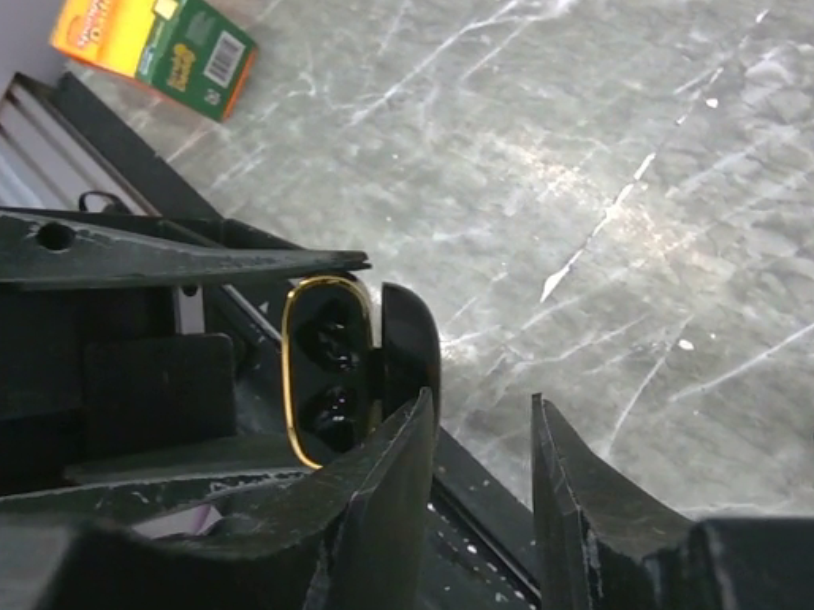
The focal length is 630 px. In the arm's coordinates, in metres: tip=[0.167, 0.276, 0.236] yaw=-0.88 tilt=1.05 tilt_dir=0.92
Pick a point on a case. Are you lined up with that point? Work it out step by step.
Case: pixel (339, 374)
Where the gripper would land if it went straight down: (638, 418)
Offset right in the picture ≈ -0.041 m
Offset up in the picture ≈ 0.010 m
Picture right, in the arm's axes = (cos(yaw), sin(yaw)) = (cos(-0.88), sin(-0.88)) = (0.637, -0.771)
Picture up, in the arm's axes = (-sin(yaw), cos(yaw)) = (0.771, 0.637)
Move = offset right · picture right + offset up · picture up = -0.041 · (0.637, -0.771) + 0.010 · (0.771, 0.637) = (-0.018, 0.038) m
New position = tip + move = (0.167, 0.276) + (-0.018, 0.038) = (0.149, 0.314) m
Distance to move = √((-0.018)² + 0.038²) = 0.042 m
Lined up (within 0.02 m)? 0.042 ≥ 0.02, so no
